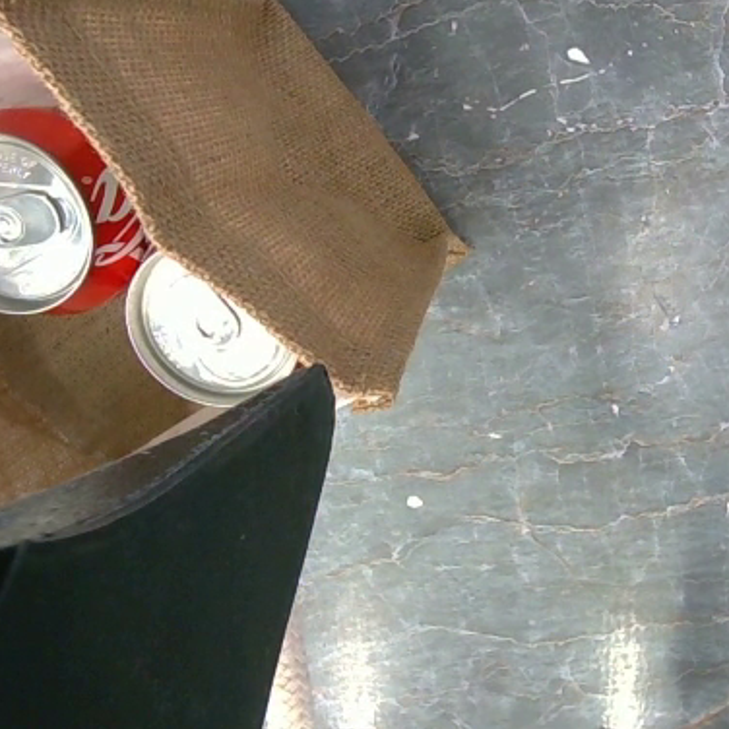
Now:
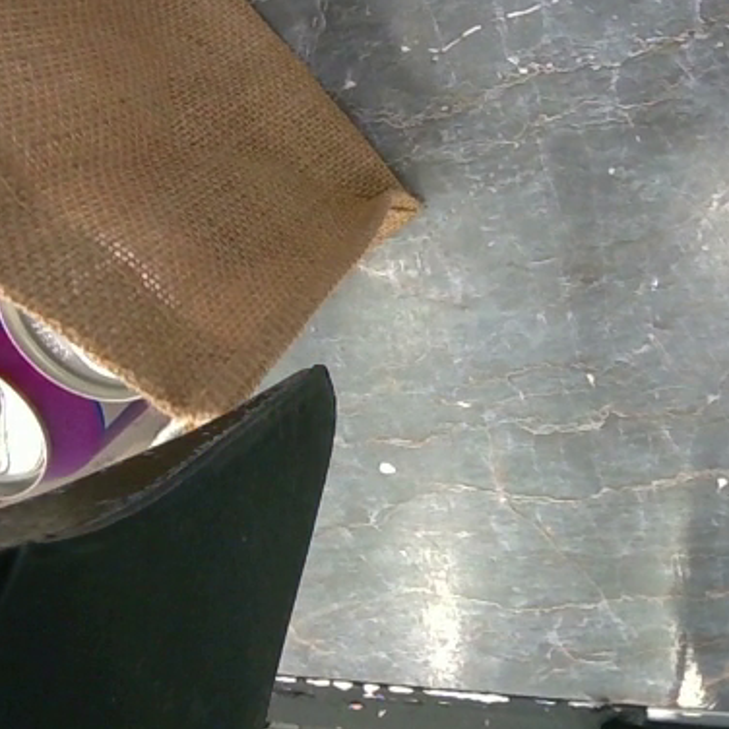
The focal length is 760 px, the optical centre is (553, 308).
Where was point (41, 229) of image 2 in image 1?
[218, 231]
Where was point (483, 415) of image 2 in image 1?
[513, 446]
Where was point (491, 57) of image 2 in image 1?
[543, 117]
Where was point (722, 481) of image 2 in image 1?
out of view
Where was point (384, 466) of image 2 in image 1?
[412, 499]
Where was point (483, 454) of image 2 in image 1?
[510, 485]
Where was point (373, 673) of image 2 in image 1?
[380, 722]
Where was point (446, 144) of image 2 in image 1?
[498, 192]
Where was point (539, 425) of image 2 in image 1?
[565, 454]
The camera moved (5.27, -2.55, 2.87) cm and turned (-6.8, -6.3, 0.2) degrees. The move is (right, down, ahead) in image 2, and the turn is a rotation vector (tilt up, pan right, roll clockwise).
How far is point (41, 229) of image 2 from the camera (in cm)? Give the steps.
Match in image 1: (218, 231)
Lens distortion: too large to triangulate
Depth ~ 17.4 cm
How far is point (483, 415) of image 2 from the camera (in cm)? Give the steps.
Match in image 1: (513, 446)
Lens distortion: small
Corrected for the turn = (513, 446) rotated by (6.8, 6.3, -0.2) degrees = (597, 354)
Parallax in x = 597 - 483 = 114 px
Pixels from centre = 597 - 553 = 44 px
Depth = (focal length * move right - pixels from centre * move ahead) / parallax = (760 * 5.27 - 44 * 2.87) / 114 = (4005.2 - 126.28) / 114 = 3878.92 / 114 = 34.0 cm
